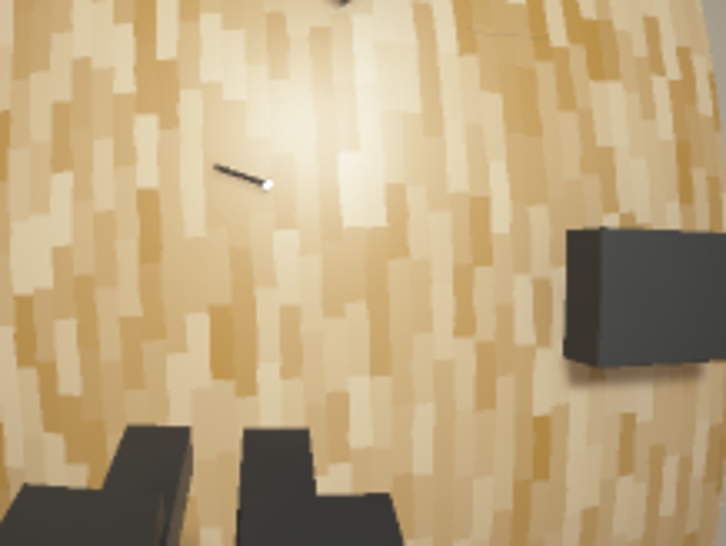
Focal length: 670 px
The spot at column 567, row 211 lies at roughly 37.4 centimeters from the camera.
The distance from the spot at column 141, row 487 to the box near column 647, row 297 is 29.8 centimeters.
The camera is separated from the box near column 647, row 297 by 33.9 centimeters.
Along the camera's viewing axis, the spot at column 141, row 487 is 11.1 centimeters out.
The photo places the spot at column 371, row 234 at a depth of 35.5 centimeters.
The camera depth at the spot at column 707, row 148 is 39.2 centimeters.
